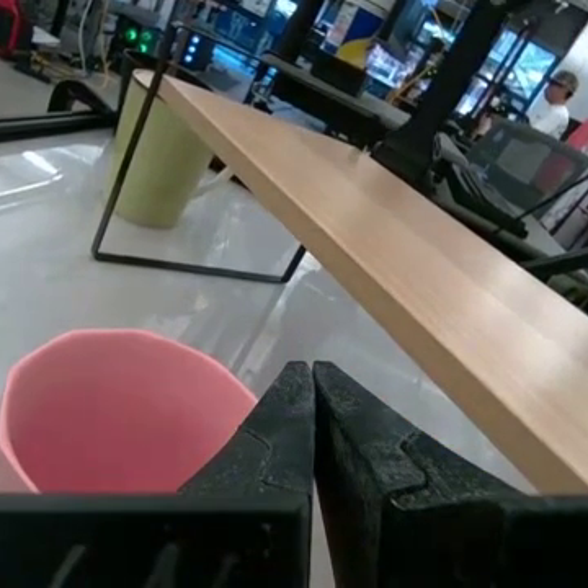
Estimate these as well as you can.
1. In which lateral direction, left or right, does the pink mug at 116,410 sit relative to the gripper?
From what I can see, left.
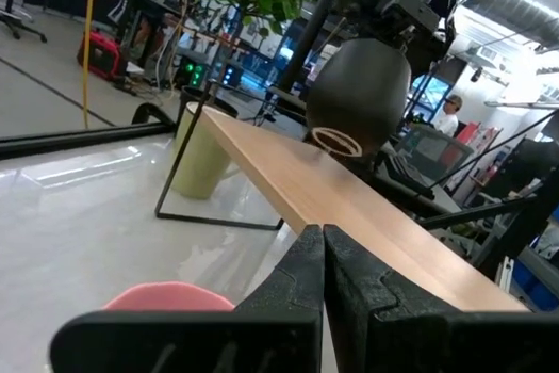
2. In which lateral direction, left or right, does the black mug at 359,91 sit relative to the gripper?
From what I can see, right.
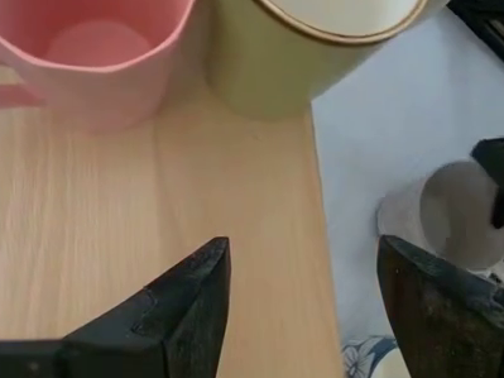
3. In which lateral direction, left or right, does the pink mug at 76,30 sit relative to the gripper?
From what I can see, left.
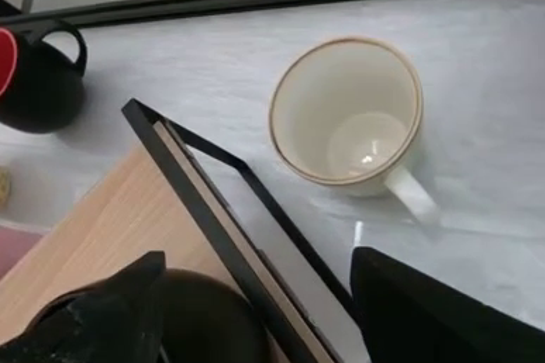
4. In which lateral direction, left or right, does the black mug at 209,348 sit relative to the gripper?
From what I can see, left.
